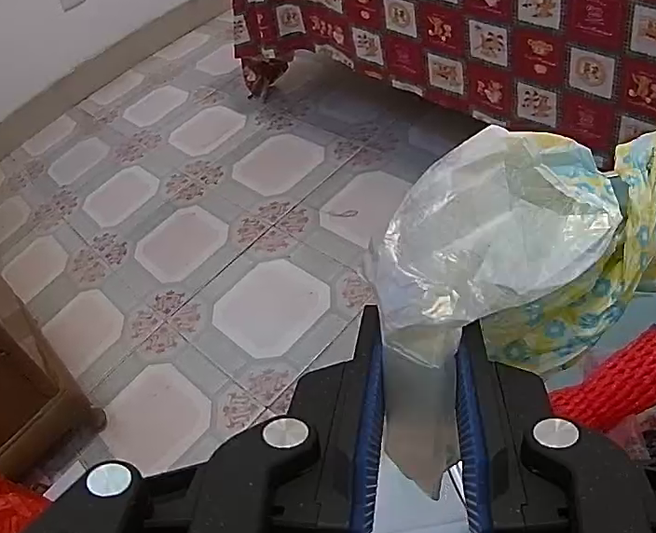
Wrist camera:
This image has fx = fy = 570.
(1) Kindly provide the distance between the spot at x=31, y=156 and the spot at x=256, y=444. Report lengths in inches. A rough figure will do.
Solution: 74 inches
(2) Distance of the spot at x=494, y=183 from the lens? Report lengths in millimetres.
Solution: 117 millimetres
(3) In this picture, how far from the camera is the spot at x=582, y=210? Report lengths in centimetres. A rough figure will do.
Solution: 12 centimetres
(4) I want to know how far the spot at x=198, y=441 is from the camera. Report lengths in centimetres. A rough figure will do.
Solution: 90 centimetres
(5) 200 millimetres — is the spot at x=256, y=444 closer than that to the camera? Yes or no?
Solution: yes
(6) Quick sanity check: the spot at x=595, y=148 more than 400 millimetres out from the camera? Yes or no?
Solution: yes
